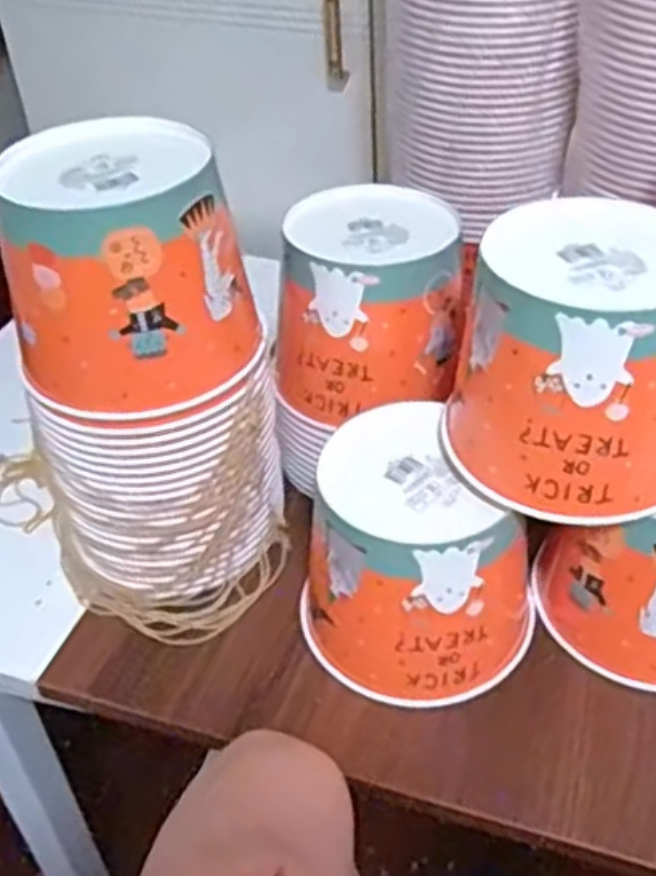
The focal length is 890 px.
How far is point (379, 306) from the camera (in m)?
0.612
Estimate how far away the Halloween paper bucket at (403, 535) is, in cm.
57.9
